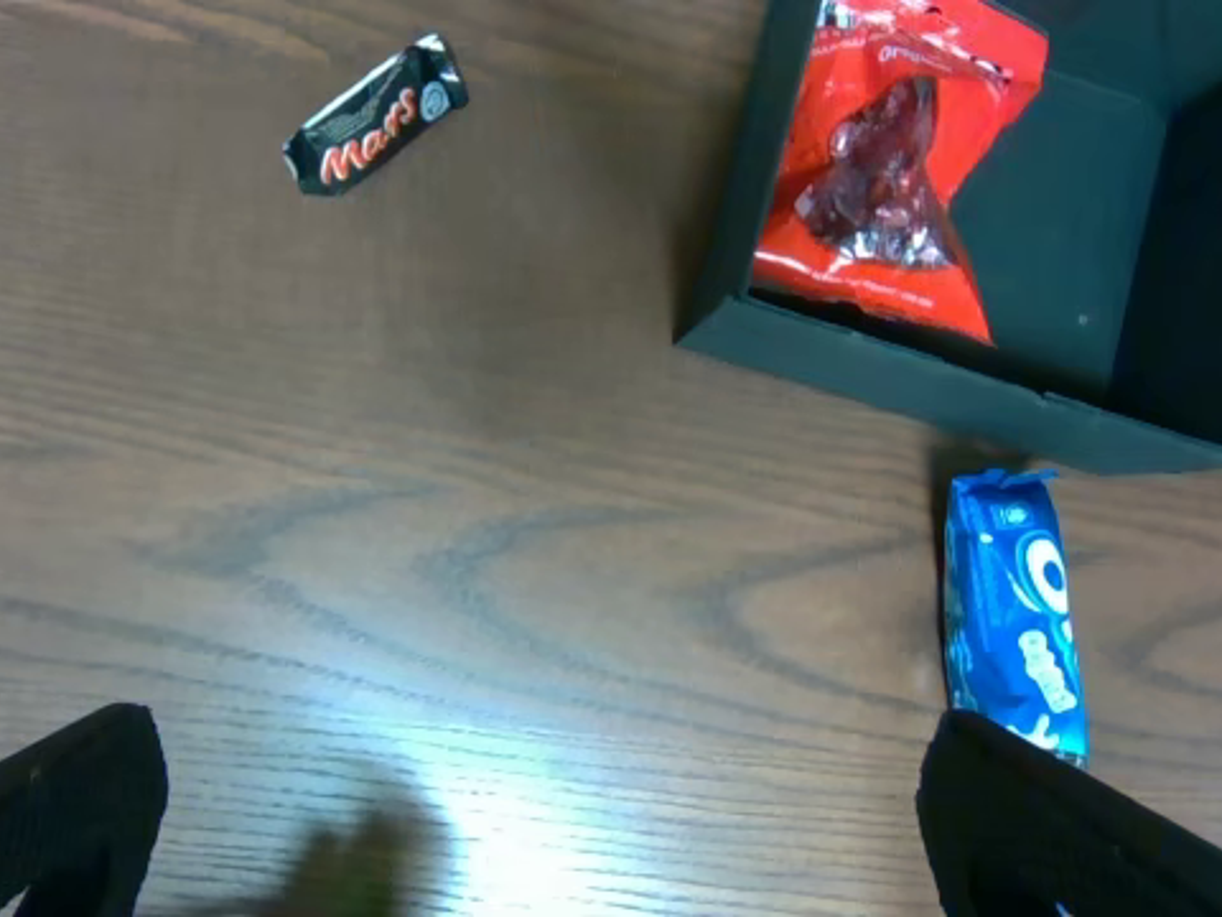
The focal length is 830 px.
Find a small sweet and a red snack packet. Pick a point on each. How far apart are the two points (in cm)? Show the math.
Small sweet: pixel (408, 92), depth ≈ 33.7 cm
Red snack packet: pixel (922, 67), depth ≈ 32.8 cm
Difference across the image ≈ 20.7 cm
Depth difference = 33.7 - 32.8 = 0.9 cm
Total distance = √(difference across the image² + depth difference²) = √(20.7² + 0.9²) = 20.7 cm
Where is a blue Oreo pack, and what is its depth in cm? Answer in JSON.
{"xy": [1006, 612], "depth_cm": 32.3}
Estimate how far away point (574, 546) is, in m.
0.351
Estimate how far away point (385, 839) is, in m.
0.337
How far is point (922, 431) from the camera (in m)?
0.365
